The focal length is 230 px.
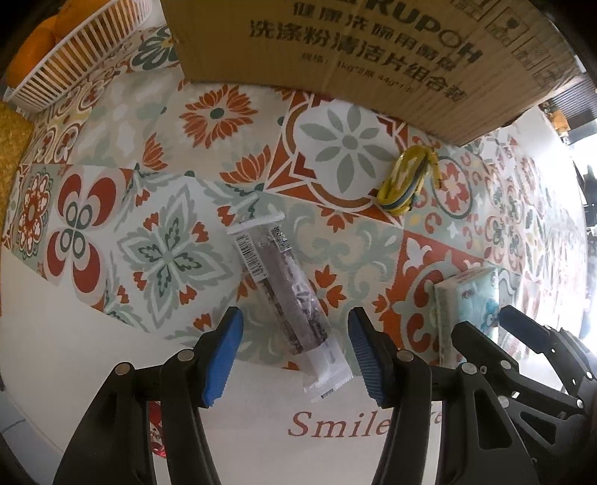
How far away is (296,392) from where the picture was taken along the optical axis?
12.6cm

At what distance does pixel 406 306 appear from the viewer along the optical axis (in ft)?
0.452

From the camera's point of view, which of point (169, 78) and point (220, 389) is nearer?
point (220, 389)

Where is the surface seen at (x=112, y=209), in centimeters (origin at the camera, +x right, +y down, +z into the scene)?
(-12.4, -3.0, 11.7)

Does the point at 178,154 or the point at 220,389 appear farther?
the point at 178,154

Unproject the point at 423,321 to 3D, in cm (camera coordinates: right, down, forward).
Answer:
(9.0, 4.8, 13.9)

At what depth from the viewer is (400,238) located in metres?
0.139

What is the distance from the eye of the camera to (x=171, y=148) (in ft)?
0.406

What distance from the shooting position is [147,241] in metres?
0.120

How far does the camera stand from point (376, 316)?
0.135m

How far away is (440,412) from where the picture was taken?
13.9 cm

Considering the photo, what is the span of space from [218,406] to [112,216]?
0.473 feet

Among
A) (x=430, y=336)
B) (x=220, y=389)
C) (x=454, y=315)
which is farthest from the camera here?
(x=430, y=336)

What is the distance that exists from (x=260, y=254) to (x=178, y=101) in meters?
0.132

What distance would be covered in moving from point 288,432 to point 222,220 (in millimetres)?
147

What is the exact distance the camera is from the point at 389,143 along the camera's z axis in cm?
14.3

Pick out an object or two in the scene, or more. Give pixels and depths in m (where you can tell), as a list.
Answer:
- tissue pack (470,295): 0.113 m
- white slatted basket (75,49)

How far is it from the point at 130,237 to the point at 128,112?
0.349ft
